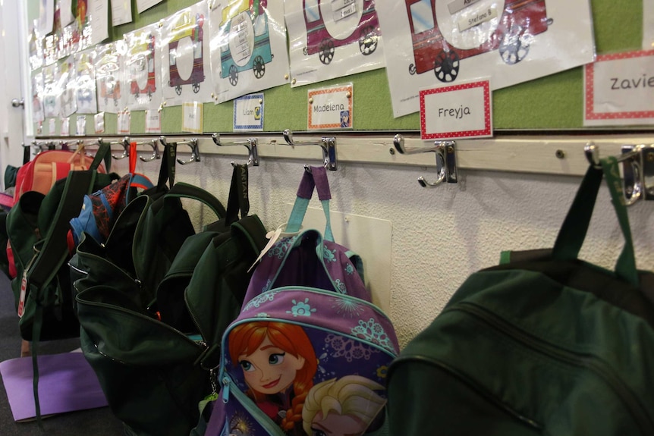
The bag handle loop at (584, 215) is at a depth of 0.77 metres.
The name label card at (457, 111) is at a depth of 0.92 metres.
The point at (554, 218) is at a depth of 0.86 metres.
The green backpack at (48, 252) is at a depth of 1.38 metres.
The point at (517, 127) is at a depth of 0.87 metres.
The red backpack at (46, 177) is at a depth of 1.66 metres.
